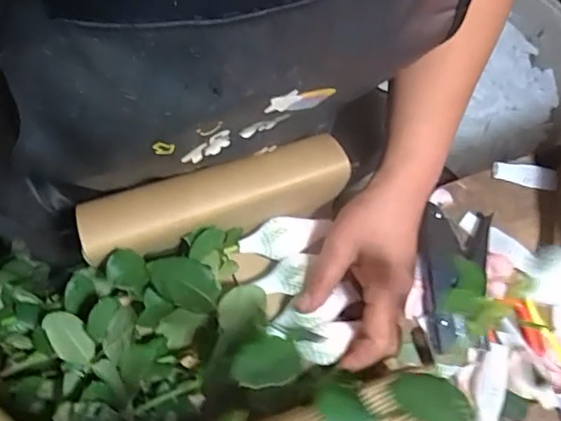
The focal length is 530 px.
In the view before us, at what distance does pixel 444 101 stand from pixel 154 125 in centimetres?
25.0

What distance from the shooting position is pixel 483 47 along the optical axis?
454 millimetres

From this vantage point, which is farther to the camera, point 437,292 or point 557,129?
point 557,129

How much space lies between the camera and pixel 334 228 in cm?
43.4

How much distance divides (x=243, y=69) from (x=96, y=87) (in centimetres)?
7.9

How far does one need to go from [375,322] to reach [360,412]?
17.6 centimetres

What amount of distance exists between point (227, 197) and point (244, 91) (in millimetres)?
130

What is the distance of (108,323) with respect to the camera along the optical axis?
383 millimetres

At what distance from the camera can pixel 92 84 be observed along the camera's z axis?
265mm

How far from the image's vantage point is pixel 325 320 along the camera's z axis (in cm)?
44.7

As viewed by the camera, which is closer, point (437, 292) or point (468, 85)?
point (468, 85)

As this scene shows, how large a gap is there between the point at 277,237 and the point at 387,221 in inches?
3.60

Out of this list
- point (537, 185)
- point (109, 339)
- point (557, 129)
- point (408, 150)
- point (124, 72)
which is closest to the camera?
point (124, 72)

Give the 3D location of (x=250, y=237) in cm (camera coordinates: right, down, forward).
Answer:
(-2.7, 2.3, 45.6)

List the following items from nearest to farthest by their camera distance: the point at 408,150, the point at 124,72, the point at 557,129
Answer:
1. the point at 124,72
2. the point at 408,150
3. the point at 557,129

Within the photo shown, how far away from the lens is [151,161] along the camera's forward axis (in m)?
0.338

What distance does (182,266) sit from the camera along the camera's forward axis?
39.3cm

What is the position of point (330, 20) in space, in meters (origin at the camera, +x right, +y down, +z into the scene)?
(0.025, -0.099, 0.281)

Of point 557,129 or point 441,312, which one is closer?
point 441,312

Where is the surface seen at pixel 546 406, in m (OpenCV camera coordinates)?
(0.250, 0.186, 0.547)

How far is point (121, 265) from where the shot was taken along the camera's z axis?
0.373m

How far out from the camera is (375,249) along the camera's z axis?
0.419m

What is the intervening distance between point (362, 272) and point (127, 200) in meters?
0.190
